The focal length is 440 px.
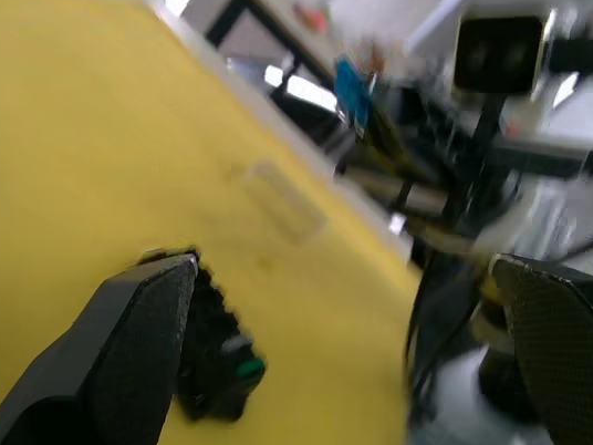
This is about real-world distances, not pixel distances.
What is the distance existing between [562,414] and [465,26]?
0.647ft

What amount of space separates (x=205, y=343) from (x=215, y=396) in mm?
27

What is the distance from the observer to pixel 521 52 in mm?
203

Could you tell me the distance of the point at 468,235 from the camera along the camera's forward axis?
224 millimetres

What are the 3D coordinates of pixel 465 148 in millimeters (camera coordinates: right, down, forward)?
(82, -36, 209)

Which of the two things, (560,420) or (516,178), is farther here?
(516,178)

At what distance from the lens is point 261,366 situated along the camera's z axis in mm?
230

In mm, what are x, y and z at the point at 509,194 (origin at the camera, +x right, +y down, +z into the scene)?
(109, -14, 219)

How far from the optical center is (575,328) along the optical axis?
0.071m

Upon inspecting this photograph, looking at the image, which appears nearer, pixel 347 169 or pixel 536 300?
pixel 536 300

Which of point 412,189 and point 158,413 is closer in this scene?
point 158,413

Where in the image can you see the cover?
(281, 200)

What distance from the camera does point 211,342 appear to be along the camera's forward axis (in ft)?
0.721

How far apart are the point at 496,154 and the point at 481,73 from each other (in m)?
0.040

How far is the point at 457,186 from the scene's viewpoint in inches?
8.38

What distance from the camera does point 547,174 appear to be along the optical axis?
206 millimetres

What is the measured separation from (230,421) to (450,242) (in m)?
0.155

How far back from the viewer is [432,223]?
0.227 metres
